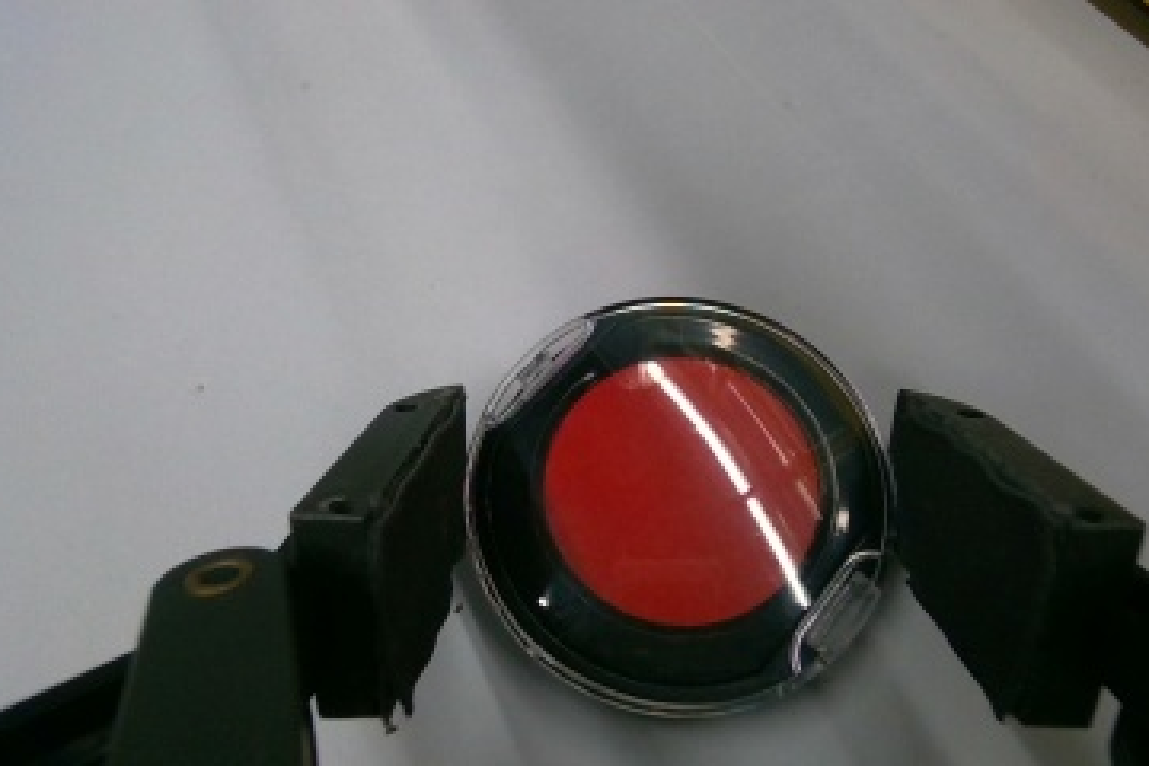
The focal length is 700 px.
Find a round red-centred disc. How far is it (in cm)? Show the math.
Position in the image: (681, 477)
Edges: (544, 491), (818, 491)
Size in the image = 818 − 544 = 274 px
Physical size ≈ 3.4 cm
Distance = focal length × physical size / size in the image = 700 × 3.4 / 274 = 8.7 cm
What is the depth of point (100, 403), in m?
0.121
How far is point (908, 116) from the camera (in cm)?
14.2
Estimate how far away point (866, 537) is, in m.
0.084
